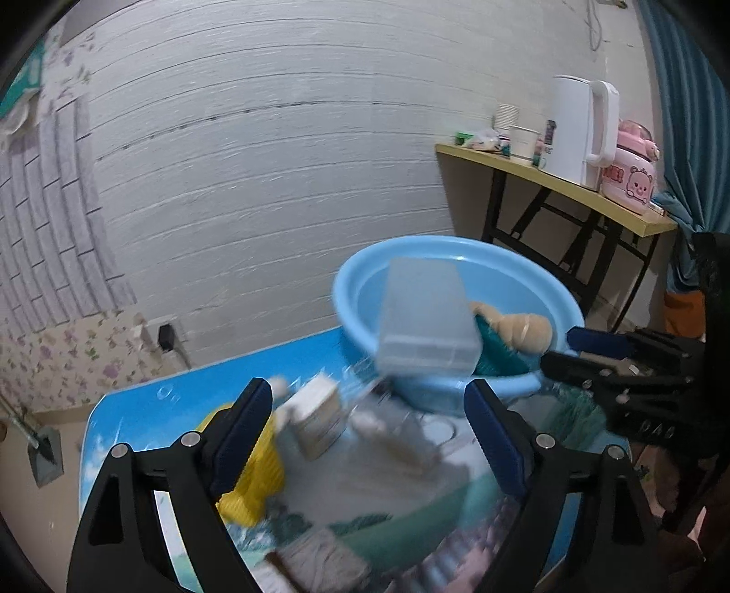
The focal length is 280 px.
| farther one between the spot at pixel <279, 393> and the spot at pixel <255, 510> | the spot at pixel <279, 393> |
| distant one of the spot at pixel <227, 220>, the spot at pixel <478, 458> | the spot at pixel <227, 220> |
| the spot at pixel <212, 439> camera depth | 6.8 centimeters |
| Euclidean the spot at pixel <255, 510>–the spot at pixel <295, 161> | 65.0 centimeters |
| the spot at pixel <295, 161> distance from viewpoint | 57.7 centimeters |
| the spot at pixel <224, 205> z distance from camera | 56.4 centimeters |
